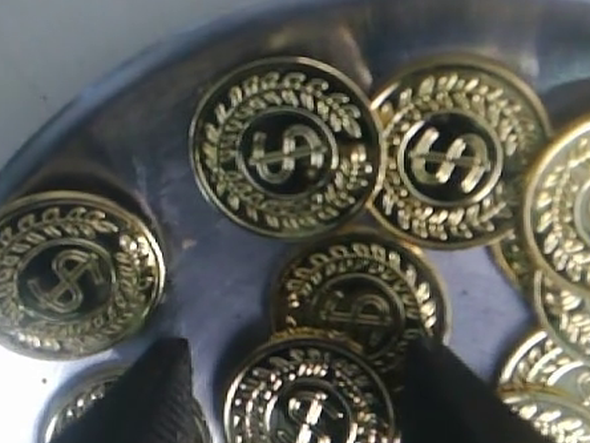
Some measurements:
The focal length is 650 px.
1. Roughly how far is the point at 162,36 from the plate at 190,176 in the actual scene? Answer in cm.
A string stretched from the point at 162,36 to the plate at 190,176 would measure 3 cm.
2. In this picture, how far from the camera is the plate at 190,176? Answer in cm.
In this image, the depth of the plate at 190,176 is roughly 11 cm.
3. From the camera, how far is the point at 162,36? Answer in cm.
The distance between the lens and the point at 162,36 is 12 cm.
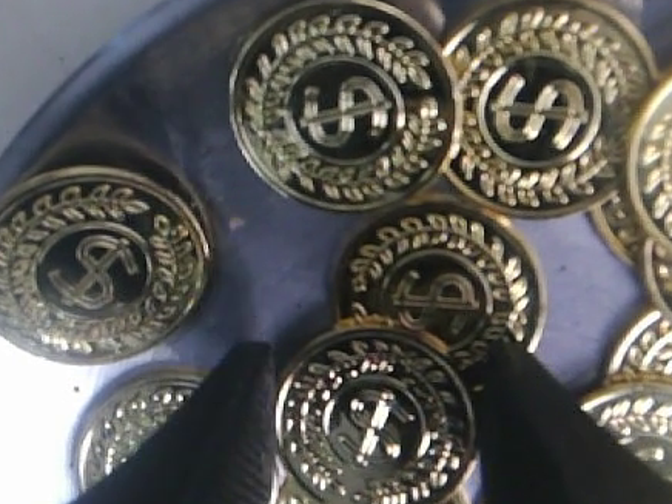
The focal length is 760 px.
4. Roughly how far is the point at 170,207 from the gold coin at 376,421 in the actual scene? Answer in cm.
A string stretched from the point at 170,207 to the gold coin at 376,421 would measure 4 cm.
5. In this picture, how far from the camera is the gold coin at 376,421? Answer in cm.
In this image, the depth of the gold coin at 376,421 is roughly 12 cm.
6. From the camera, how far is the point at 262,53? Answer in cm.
The distance between the lens and the point at 262,53 is 11 cm.
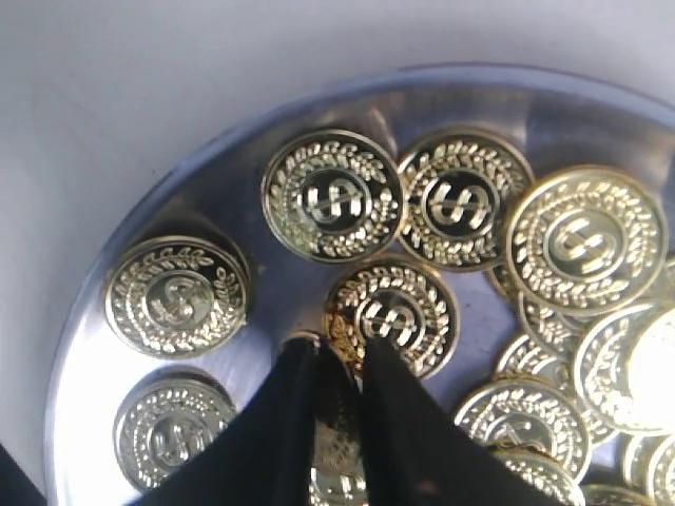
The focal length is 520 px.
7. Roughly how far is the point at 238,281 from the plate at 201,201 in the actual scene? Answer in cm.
A string stretched from the point at 238,281 to the plate at 201,201 would measure 2 cm.
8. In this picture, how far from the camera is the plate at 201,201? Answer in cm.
In this image, the depth of the plate at 201,201 is roughly 12 cm.
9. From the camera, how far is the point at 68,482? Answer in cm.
The distance between the lens and the point at 68,482 is 14 cm.
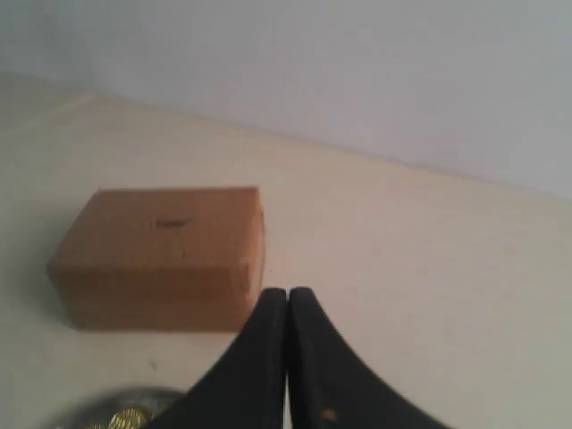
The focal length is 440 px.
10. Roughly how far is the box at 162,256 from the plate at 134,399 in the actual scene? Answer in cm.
A string stretched from the box at 162,256 to the plate at 134,399 would measure 13 cm.
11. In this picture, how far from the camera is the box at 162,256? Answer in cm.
In this image, the depth of the box at 162,256 is roughly 42 cm.
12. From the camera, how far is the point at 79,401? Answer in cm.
The distance between the lens and the point at 79,401 is 41 cm.
